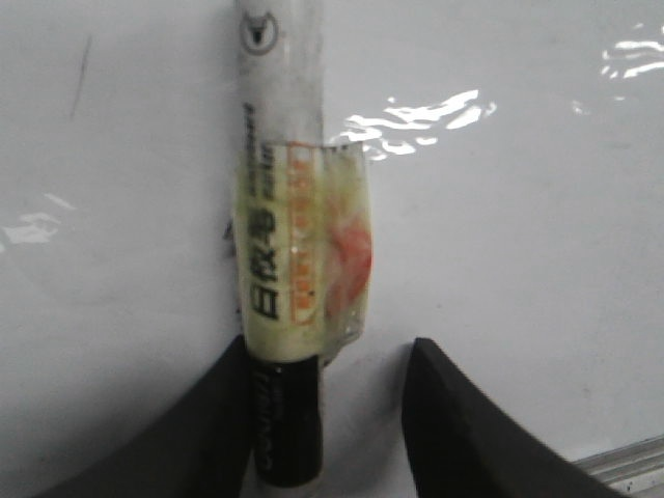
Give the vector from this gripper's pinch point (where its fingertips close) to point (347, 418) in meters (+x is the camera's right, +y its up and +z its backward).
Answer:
(0.004, -0.015, -0.014)

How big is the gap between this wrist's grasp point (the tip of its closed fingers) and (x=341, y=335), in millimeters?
13

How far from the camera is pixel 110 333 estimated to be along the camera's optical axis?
0.391ft

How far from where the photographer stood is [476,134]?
11.9 centimetres

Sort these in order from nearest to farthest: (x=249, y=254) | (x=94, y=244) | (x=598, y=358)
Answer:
(x=249, y=254) → (x=94, y=244) → (x=598, y=358)

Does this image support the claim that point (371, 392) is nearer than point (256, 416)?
No

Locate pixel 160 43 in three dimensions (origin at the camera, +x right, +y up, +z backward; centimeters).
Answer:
(-3.6, 3.9, -10.8)

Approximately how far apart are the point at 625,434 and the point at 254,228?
0.407 feet

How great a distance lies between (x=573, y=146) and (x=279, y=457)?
96mm

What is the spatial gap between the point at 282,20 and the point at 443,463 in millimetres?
78

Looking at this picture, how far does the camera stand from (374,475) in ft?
0.44

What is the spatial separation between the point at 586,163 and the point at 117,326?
118mm

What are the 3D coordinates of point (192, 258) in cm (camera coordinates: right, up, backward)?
(-3.2, -0.7, -11.8)

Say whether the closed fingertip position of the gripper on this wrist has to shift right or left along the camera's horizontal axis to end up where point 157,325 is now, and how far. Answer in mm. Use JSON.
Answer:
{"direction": "left", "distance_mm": 41}

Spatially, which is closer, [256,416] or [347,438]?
[256,416]

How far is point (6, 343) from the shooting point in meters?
0.12

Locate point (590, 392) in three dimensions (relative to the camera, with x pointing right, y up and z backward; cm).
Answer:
(7.0, -4.4, -14.0)

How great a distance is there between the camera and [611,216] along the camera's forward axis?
129 mm

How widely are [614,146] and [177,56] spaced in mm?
103

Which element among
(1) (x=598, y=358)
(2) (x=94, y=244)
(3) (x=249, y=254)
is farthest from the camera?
(1) (x=598, y=358)

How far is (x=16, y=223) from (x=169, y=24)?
0.05 m

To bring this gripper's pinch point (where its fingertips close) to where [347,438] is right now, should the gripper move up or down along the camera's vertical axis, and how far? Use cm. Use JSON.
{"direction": "down", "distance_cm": 2.1}

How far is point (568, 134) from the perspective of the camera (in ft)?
0.40

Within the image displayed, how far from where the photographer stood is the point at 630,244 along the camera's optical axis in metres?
0.13

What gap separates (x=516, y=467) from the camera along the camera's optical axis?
69 millimetres

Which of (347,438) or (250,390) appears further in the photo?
(347,438)

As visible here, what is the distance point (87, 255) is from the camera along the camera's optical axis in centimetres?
11.5
